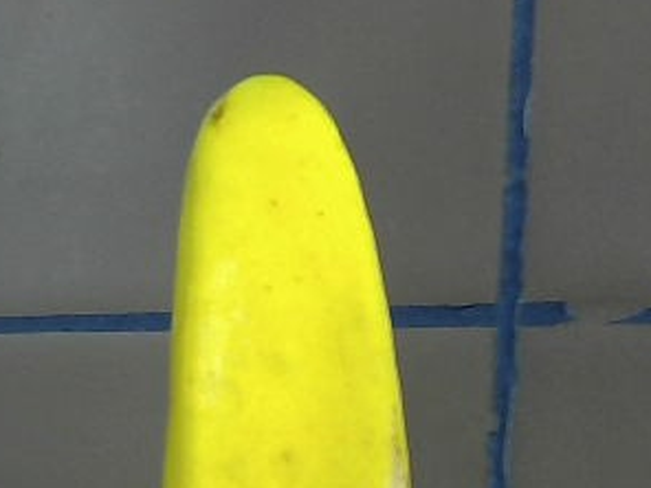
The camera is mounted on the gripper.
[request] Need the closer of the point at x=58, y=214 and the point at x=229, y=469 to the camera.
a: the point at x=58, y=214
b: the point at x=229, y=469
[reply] b
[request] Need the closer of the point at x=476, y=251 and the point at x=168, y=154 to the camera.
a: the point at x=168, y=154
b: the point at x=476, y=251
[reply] b
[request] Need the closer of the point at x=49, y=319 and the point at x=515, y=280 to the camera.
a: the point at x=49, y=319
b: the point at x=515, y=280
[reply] b
